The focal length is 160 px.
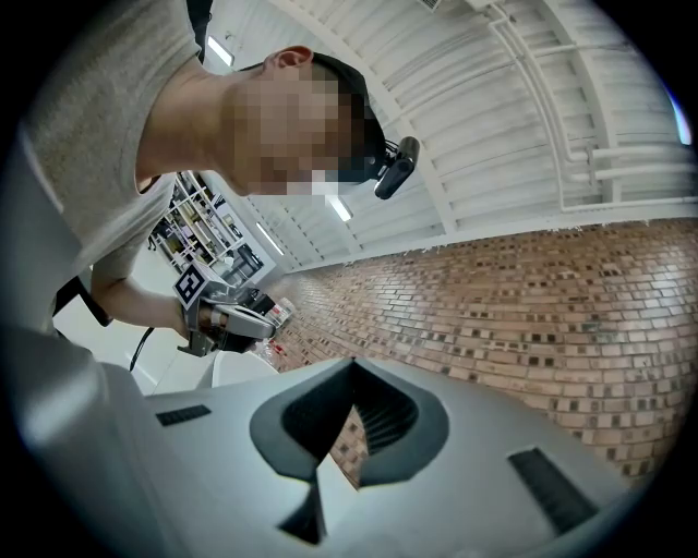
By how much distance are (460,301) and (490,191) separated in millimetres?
1088

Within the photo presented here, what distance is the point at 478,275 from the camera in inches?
38.89

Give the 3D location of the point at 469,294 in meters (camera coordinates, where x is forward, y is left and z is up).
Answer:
(0.932, -0.777, -0.115)

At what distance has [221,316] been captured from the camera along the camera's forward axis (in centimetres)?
23.2

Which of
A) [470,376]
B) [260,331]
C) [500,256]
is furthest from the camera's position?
[500,256]

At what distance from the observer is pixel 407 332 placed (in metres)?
1.032

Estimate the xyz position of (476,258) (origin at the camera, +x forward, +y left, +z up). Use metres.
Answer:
(1.103, -0.987, 0.144)

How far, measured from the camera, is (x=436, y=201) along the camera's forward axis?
148.1 cm

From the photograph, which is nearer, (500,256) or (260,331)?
(260,331)

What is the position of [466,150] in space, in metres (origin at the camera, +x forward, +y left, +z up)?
(1.025, -0.994, 1.083)

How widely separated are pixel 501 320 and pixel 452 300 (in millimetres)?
346

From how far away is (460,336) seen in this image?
77.9 centimetres

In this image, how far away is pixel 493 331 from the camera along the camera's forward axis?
2.196 feet

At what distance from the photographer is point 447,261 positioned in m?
1.305

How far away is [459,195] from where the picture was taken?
1323mm

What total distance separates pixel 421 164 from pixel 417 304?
1.317 m

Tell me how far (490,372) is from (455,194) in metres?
1.523

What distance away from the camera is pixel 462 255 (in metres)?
1.230

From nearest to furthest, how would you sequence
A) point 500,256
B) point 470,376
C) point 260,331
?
point 260,331 < point 470,376 < point 500,256

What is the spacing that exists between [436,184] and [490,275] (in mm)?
1011

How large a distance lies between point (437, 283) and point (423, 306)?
23.3 cm
